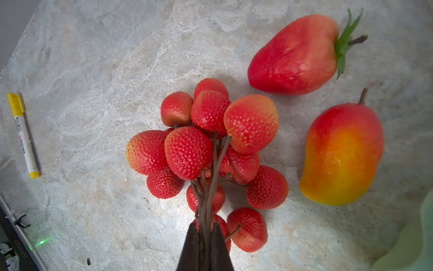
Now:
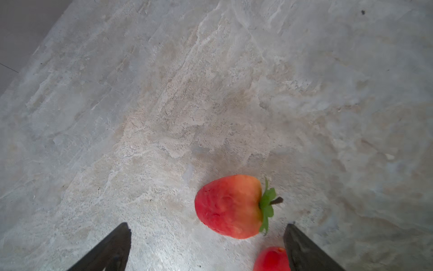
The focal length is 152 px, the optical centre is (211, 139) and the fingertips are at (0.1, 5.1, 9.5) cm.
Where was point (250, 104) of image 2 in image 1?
out of view
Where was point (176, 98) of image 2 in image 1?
out of view
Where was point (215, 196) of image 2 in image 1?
[279, 40]
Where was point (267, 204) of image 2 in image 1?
[344, 45]
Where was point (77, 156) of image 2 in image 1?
[126, 36]
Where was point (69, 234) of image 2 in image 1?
[121, 107]
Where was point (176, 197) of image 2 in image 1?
[226, 72]
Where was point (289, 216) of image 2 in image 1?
[355, 89]
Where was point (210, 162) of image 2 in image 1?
[267, 34]
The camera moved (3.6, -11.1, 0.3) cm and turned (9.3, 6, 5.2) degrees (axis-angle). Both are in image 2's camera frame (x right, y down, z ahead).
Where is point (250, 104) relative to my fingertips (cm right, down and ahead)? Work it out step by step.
Match in image 1: out of view, so can't triangulate
Depth by eye ≈ 19.2 cm
Right of the camera ≈ 4.9 cm
Down from the camera ≈ -4.1 cm
Offset = (right, down, depth) - fingertips = (4.9, -4.1, 19.2) - (0.1, 5.1, 9.5) = (4.8, -9.2, 9.7) cm
Between the fingers? no
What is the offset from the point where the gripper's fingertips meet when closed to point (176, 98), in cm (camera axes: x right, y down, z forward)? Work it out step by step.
Match in image 1: out of view, so can't triangulate
Depth by eye ≈ 20.9 cm
Right of the camera ≈ -4.9 cm
Down from the camera ≈ -5.3 cm
Offset = (right, down, depth) - fingertips = (-4.9, -5.3, 20.9) - (0.1, 5.1, 9.5) = (-5.0, -10.4, 11.4) cm
Between the fingers? no
